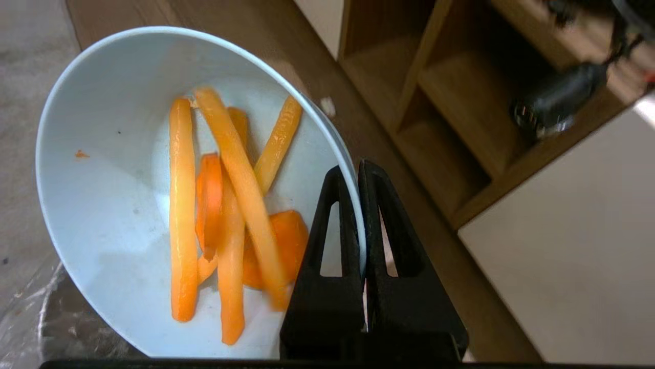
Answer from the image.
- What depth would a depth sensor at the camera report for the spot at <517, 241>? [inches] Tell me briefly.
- 15.4 inches or so.
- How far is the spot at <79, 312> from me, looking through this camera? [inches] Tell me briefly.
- Maybe 10.3 inches.
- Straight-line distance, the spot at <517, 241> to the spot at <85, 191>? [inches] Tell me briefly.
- Best guess: 16.6 inches.
